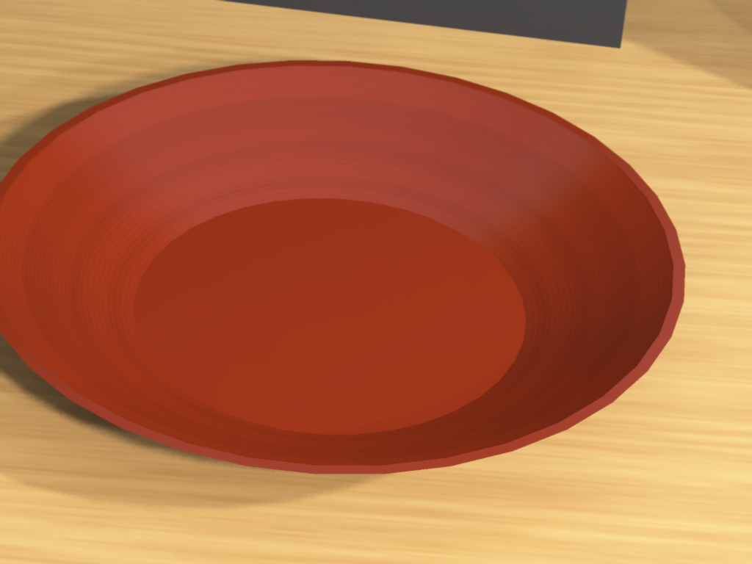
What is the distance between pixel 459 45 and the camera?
768mm

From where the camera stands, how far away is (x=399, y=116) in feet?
2.306

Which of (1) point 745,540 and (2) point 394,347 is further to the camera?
(2) point 394,347

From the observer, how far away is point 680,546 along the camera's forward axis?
592 mm

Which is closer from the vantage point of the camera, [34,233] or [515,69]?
[34,233]

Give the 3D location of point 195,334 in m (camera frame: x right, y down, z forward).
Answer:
(-0.045, 0.013, 0.641)

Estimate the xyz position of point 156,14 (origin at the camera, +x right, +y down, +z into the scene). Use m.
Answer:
(-0.066, -0.081, 0.775)

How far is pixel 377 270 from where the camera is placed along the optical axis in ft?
2.187

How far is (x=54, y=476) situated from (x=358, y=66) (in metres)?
0.167

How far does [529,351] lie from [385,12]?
173mm

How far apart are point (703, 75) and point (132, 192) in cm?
18.7

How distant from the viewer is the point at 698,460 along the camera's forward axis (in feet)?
2.025

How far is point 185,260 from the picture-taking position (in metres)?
0.666

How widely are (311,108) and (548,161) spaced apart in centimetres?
6.8

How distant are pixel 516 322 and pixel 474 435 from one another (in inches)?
2.36

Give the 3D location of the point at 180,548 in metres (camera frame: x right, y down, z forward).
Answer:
(-0.045, 0.061, 0.583)

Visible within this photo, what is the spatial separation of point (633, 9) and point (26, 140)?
19.8 centimetres

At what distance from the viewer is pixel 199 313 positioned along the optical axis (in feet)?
2.125

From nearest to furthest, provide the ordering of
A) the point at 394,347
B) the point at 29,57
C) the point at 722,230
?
the point at 394,347, the point at 722,230, the point at 29,57

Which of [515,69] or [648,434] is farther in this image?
[515,69]

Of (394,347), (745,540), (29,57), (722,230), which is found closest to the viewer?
(745,540)

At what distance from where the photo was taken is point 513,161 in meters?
0.690

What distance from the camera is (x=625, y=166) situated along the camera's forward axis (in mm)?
675
